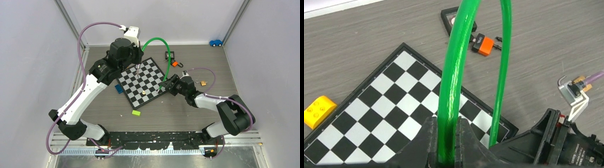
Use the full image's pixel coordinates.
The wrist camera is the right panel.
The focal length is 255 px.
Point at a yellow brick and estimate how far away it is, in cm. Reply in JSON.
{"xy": [318, 111], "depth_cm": 47.7}
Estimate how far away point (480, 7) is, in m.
0.652
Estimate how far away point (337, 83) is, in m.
0.540
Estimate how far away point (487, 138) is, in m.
0.515
